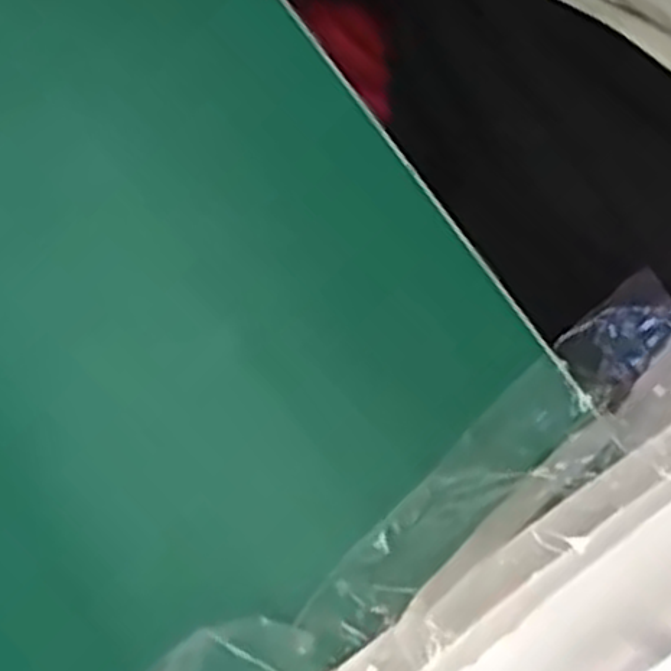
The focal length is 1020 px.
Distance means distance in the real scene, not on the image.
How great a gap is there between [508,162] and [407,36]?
0.08 metres

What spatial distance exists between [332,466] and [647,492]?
0.10 meters

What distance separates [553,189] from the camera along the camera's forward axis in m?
0.53

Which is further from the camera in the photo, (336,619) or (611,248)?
(611,248)

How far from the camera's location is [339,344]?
36.6cm

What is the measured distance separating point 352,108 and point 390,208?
0.128 ft

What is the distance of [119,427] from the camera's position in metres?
0.36

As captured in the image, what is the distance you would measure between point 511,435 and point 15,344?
175 millimetres

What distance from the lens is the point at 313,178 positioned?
371 millimetres

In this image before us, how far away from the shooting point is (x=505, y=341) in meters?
0.35

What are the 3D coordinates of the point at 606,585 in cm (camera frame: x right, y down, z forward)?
(8.1, 7.4, 31.7)

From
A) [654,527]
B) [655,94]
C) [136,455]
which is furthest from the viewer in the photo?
[655,94]

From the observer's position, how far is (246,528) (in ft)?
1.16

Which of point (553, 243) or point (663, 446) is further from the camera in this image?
point (553, 243)

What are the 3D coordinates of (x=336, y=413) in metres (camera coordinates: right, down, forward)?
(0.000, 0.026, 0.360)

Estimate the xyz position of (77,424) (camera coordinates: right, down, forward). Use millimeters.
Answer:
(-92, 31, 363)

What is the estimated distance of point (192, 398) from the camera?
0.37 meters

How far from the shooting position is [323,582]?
33.8 cm

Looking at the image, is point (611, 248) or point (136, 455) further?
point (611, 248)

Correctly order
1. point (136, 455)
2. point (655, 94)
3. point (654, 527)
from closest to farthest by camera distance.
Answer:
point (654, 527)
point (136, 455)
point (655, 94)

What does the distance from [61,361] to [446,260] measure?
0.14m

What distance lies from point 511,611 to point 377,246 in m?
0.13

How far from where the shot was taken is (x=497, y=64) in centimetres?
52.4
